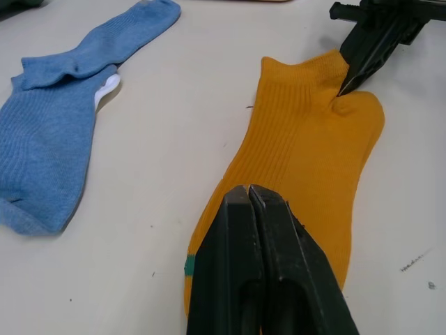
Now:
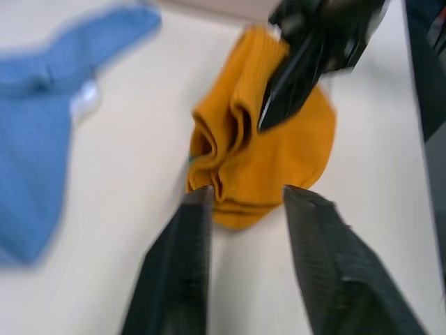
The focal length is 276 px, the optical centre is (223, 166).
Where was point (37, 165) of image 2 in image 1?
[63, 148]
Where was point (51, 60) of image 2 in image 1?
[78, 55]
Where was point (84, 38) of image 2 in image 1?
[109, 34]
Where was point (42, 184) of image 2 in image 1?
[66, 164]
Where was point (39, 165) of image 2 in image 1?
[65, 147]
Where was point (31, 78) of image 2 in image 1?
[59, 72]
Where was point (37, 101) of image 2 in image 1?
[65, 92]
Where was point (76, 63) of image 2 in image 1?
[100, 56]
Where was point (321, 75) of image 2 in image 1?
moved
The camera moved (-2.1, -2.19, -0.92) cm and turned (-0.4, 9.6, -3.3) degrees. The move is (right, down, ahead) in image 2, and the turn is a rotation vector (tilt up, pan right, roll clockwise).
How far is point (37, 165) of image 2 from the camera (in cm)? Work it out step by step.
In image 1: (63, 148)
Lens distortion: small
Without the rotation = (63, 148) rotated by (0.4, -9.6, 3.3) degrees = (-5, 132)
Shift in x = -5 - 37 = -42 px
Pixels from centre = -5 - 223 = -228 px
Depth = (focal length * move right - pixels from centre * move ahead) / shift = (276 * (-2.1) - (-228) * (-0.92)) / (-42) = (-579.6 - 209.76) / (-42) = -789.36 / (-42) = 18.8 cm
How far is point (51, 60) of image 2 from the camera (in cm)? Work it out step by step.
In image 1: (78, 55)
Lens distortion: small
Without the rotation = (78, 55) rotated by (0.4, -9.6, 3.3) degrees = (20, 30)
Shift in x = 20 - 51 = -31 px
Pixels from centre = 20 - 223 = -203 px
Depth = (focal length * move right - pixels from centre * move ahead) / shift = (276 * (-2.1) - (-203) * (-0.92)) / (-31) = (-579.6 - 186.76) / (-31) = -766.36 / (-31) = 24.7 cm
